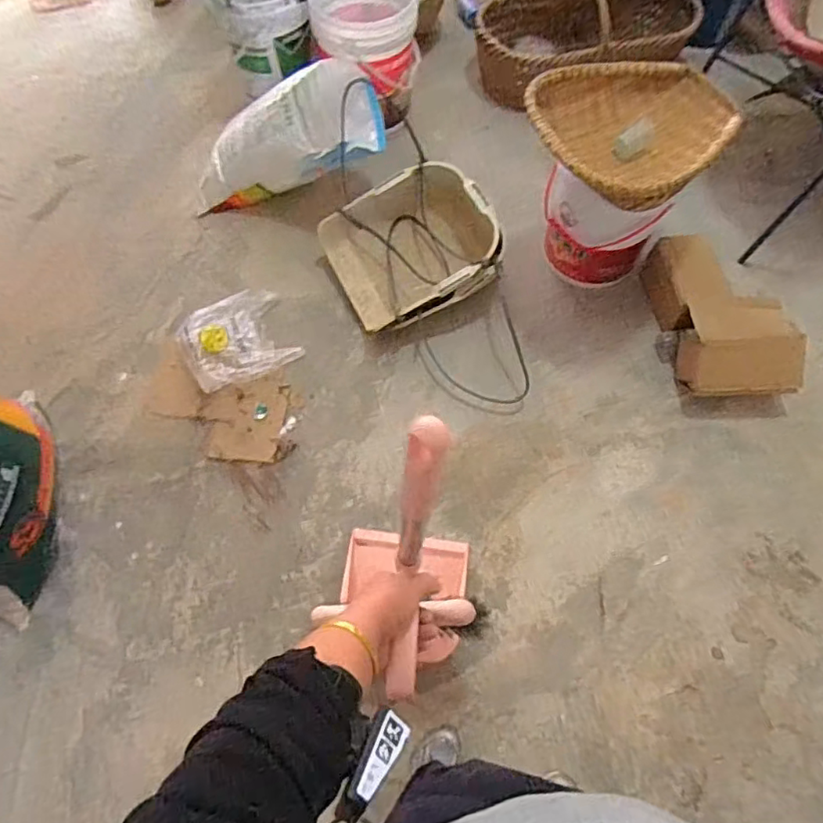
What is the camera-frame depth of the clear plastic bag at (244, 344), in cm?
141.9
